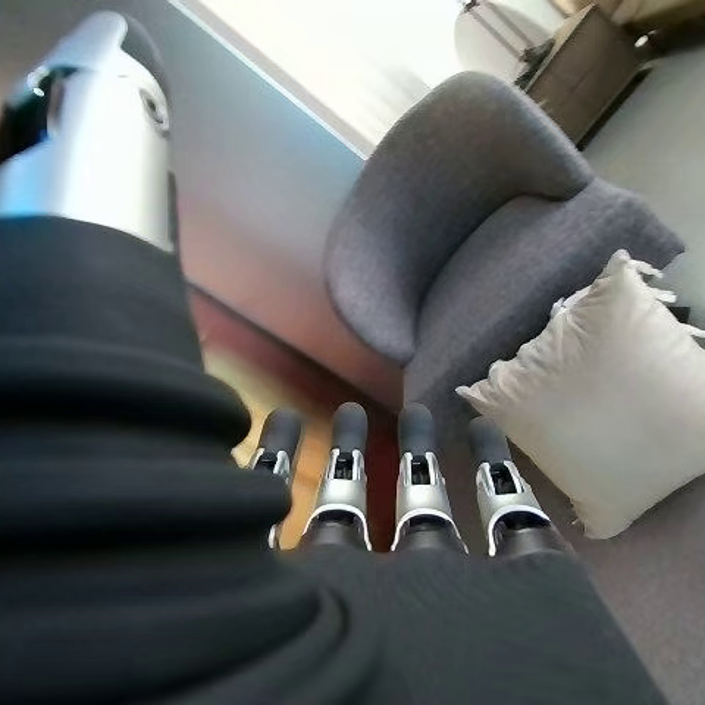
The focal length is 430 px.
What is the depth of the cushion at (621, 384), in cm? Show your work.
Physical span ≈ 37.5 cm
Edges: (554, 307), (699, 475)
Span in the image = √((699 − 554)² + (475 − 307)²) = 222 px
Distance from the camera = focal length × physical span ÷ span in the image = 430 × 37.5 ÷ 222 = 72.6 cm
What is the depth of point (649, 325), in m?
0.696
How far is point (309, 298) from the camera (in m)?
1.693
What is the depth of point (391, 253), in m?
1.290
